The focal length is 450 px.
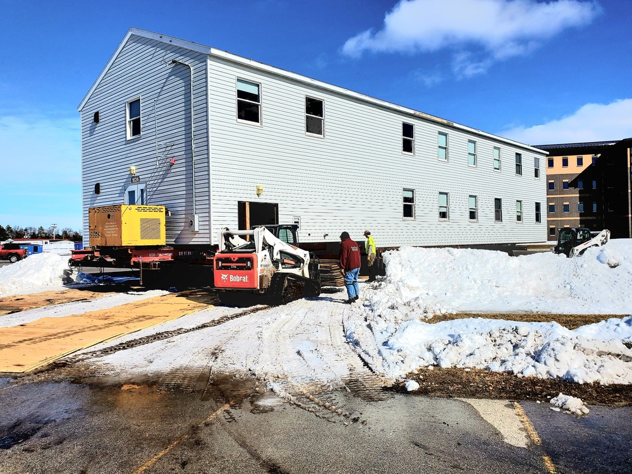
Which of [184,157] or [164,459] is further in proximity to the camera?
[184,157]

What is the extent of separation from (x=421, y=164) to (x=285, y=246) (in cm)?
1266

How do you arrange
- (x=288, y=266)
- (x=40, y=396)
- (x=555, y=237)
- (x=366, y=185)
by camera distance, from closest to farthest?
(x=40, y=396) → (x=288, y=266) → (x=366, y=185) → (x=555, y=237)

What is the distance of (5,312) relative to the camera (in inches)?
426

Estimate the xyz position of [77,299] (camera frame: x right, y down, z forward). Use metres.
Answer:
(-6.68, 1.74, 12.70)

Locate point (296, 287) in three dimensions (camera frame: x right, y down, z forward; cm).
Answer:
(-55, 139, 1252)

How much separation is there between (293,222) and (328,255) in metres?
1.81

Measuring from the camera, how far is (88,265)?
14.8 metres

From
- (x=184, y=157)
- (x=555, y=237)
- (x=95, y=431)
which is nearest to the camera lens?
(x=95, y=431)

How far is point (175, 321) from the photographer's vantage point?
31.2 feet

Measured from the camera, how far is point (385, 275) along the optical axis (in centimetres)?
1568

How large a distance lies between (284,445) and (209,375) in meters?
2.30

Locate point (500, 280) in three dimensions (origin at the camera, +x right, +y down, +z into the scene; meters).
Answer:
(5.28, 1.24, 12.95)

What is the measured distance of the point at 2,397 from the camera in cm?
527

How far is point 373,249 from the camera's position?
56.0 feet

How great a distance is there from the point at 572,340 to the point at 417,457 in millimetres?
3466

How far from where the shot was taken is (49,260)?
675 inches

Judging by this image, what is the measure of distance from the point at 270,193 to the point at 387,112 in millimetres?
8043

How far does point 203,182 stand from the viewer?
14477mm

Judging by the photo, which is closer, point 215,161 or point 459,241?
point 215,161

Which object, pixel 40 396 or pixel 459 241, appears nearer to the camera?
pixel 40 396

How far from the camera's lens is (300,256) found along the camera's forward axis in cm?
1270

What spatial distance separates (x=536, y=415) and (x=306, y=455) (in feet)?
7.95
